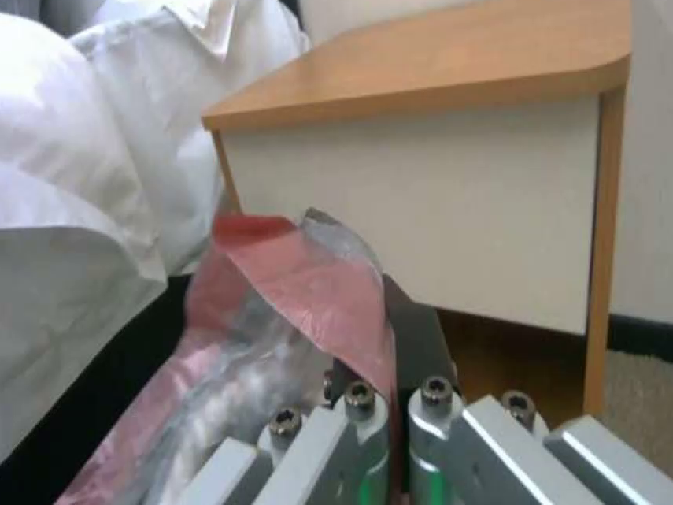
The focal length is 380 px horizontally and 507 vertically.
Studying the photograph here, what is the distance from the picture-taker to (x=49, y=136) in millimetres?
270

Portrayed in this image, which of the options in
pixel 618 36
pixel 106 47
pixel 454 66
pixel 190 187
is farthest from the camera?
pixel 190 187

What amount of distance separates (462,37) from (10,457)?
0.505 meters

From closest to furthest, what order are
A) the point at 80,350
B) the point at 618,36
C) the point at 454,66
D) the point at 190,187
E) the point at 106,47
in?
the point at 618,36 → the point at 454,66 → the point at 80,350 → the point at 106,47 → the point at 190,187

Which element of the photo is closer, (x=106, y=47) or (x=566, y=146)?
(x=566, y=146)

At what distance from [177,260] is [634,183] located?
626 millimetres

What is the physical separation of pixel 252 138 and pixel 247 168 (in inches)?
1.33

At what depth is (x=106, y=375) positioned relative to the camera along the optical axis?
40.4cm

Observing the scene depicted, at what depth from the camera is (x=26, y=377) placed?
0.337 meters

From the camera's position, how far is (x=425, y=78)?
0.960ft

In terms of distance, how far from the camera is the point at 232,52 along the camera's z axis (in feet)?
1.812

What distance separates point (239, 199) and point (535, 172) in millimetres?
323

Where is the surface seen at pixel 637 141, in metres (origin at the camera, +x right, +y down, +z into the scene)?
(0.409, -0.113, 0.497)

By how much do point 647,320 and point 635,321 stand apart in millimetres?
15

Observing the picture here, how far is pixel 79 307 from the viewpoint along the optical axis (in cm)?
35.8

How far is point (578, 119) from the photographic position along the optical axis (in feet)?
0.788

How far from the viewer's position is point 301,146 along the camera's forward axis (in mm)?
375

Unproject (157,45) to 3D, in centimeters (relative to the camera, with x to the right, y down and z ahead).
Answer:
(-21.8, -19.0, 47.7)

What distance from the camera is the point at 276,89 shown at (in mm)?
423

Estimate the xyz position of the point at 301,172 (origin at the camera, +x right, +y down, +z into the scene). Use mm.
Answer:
(-35, -60, 391)

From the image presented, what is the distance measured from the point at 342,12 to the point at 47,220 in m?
0.546

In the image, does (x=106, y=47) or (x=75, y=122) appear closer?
(x=75, y=122)
